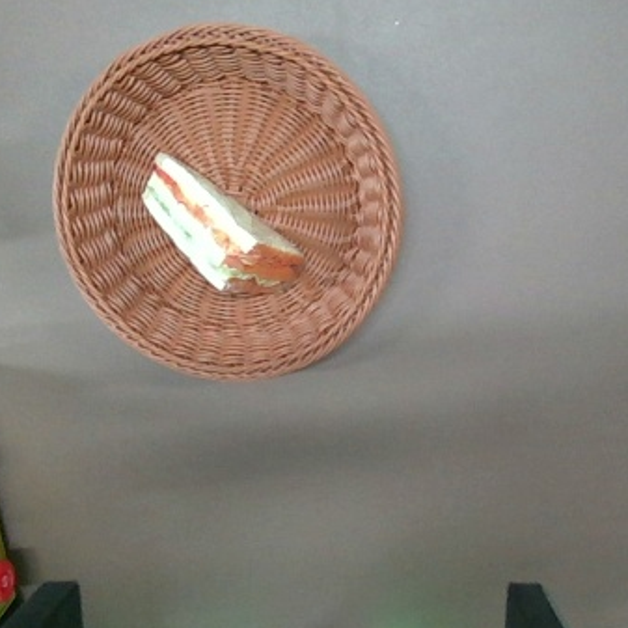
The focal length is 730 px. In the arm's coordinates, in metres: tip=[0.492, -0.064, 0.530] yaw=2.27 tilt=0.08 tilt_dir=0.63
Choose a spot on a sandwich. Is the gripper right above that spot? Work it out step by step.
Sandwich: at (239, 252)
Spot straight below the gripper: (339, 284)
Error right in the picture: about -0.072 m
Error up in the picture: about 0.040 m
Picture right, in the arm's axes = (cos(yaw), sin(yaw)) = (cos(2.27), sin(2.27)) = (-0.644, 0.765)
Picture up, in the arm's axes = (-sin(yaw), cos(yaw)) = (-0.765, -0.644)
Move = error right * picture right + error up * picture up = -0.072 * (-0.644, 0.765) + 0.040 * (-0.765, -0.644) = (0.016, -0.081) m
Goal = tip + move = (0.492, -0.064) + (0.016, -0.081) = (0.508, -0.145) m
Distance to move = sqrt(0.016^2 + (-0.081)^2) = 0.083 m
Lined up (within 0.02 m)? 0.083 >= 0.02, so no
